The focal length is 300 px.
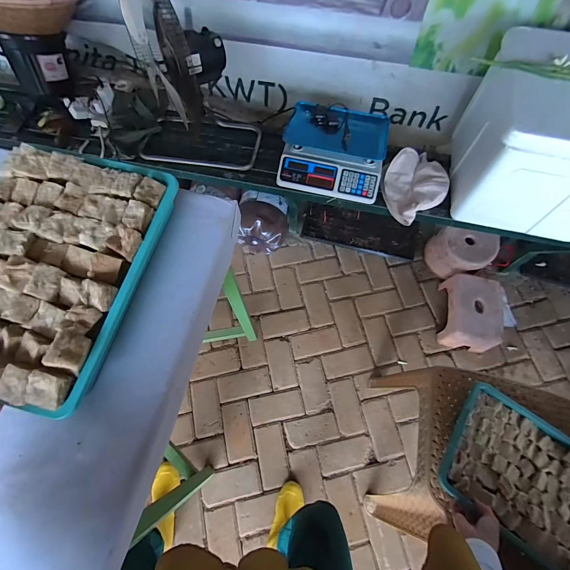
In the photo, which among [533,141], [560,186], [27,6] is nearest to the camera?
[533,141]

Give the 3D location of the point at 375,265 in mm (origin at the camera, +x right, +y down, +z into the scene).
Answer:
(405, -88, 1357)

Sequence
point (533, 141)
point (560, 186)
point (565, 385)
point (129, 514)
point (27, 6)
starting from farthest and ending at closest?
point (565, 385) → point (27, 6) → point (560, 186) → point (533, 141) → point (129, 514)

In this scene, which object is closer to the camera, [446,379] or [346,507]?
[446,379]

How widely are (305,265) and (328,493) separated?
871 millimetres

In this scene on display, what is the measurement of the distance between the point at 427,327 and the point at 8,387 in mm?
1287

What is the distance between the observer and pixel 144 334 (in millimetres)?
415

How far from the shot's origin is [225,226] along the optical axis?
485 millimetres

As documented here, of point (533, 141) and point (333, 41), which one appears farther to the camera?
point (333, 41)

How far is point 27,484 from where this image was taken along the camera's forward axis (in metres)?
0.363

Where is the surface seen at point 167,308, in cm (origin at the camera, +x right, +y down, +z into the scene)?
(-16.6, 3.3, 42.6)

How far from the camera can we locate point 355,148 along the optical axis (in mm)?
965

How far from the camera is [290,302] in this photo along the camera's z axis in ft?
4.269

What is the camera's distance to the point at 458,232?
1.240 metres

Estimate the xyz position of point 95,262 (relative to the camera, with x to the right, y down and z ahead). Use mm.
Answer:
(-243, -29, 387)

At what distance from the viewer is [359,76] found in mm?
1115

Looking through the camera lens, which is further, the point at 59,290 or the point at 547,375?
the point at 547,375

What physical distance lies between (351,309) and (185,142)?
3.001 ft

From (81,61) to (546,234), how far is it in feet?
6.050

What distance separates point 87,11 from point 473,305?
185.3 centimetres

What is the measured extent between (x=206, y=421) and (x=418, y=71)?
146.5 centimetres

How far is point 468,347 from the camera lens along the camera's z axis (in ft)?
3.955

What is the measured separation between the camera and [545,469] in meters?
0.651
